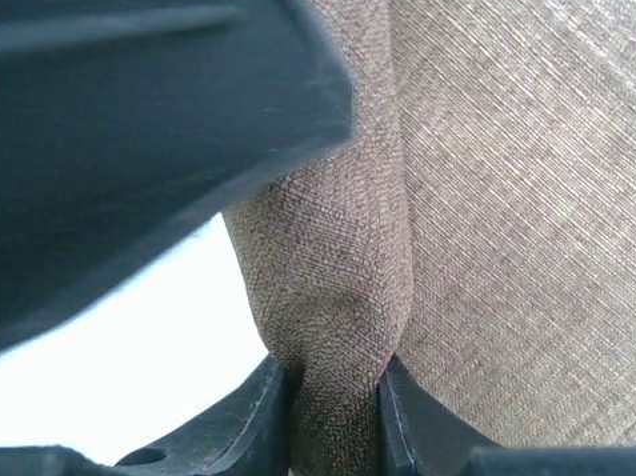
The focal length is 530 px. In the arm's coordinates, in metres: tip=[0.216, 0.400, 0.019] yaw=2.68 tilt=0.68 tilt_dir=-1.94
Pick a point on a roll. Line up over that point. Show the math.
Roll: pixel (328, 274)
Going straight down, the gripper lands at: (335, 358)
Error right in the picture ≈ 0.001 m
Error up in the picture ≈ 0.029 m
Picture right, in the arm's axes = (cos(yaw), sin(yaw)) = (cos(2.68), sin(2.68)) = (-0.895, 0.445)
Picture up, in the arm's axes = (-sin(yaw), cos(yaw)) = (-0.445, -0.895)
Move = error right × picture right + error up × picture up = 0.001 × (-0.895, 0.445) + 0.029 × (-0.445, -0.895) = (-0.014, -0.026) m
Target = tip + move = (0.216, 0.400) + (-0.014, -0.026) = (0.202, 0.374) m
Distance to move = √((-0.014)² + (-0.026)²) = 0.030 m
Lined up to begin with (within 0.02 m)? 0.030 ≥ 0.02, so no
